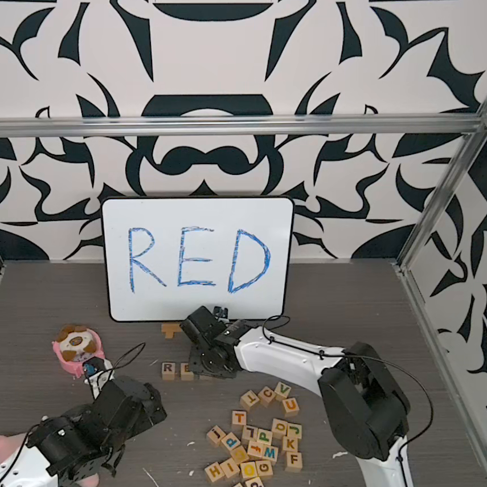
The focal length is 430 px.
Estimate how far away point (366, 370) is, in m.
0.564
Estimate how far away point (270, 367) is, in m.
0.655
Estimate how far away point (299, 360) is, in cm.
60.9
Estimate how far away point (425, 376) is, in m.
1.013
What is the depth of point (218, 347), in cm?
73.1
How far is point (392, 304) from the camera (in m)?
1.150
